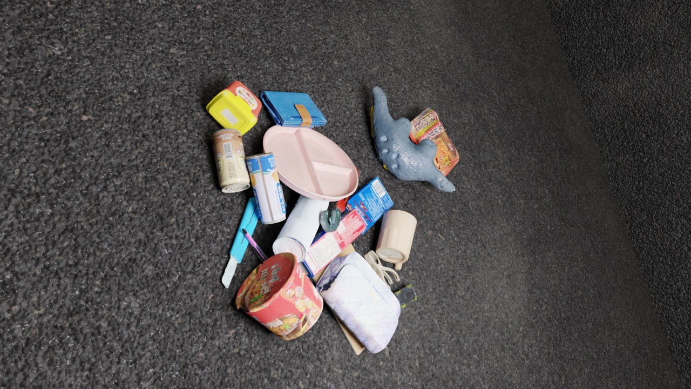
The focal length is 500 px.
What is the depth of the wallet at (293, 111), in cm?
112.8
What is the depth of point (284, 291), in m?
0.858
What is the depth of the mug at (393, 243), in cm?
120.9
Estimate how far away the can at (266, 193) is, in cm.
97.1
